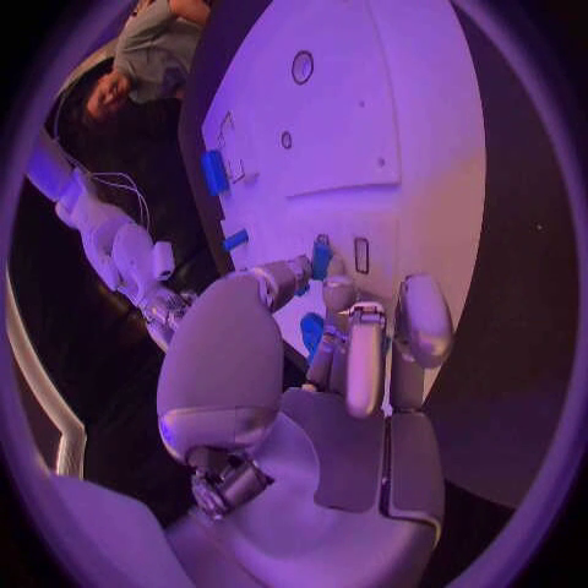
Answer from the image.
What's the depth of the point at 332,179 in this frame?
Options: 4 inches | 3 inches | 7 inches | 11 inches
4 inches
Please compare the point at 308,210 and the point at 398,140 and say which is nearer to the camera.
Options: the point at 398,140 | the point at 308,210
the point at 398,140
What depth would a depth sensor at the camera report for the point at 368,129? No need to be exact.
3 inches
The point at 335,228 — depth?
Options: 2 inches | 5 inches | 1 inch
5 inches
